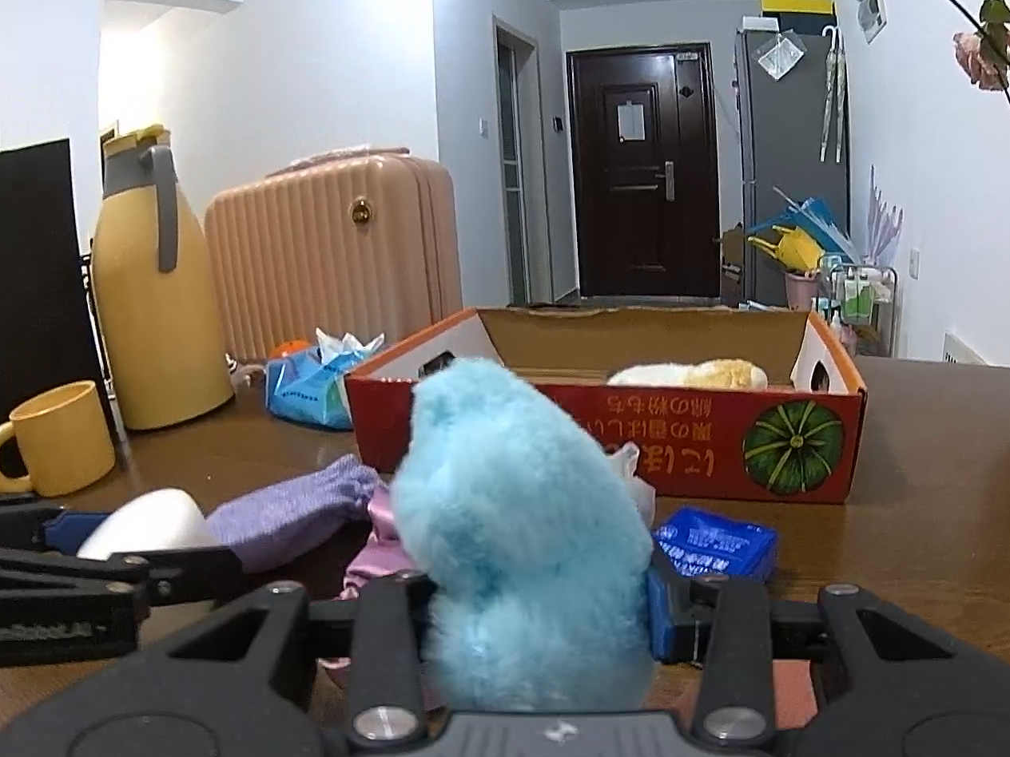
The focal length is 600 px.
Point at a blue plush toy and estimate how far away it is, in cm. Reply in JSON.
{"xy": [518, 536], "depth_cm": 9.7}
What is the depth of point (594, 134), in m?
4.508
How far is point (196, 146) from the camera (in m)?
3.010
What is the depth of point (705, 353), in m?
0.534
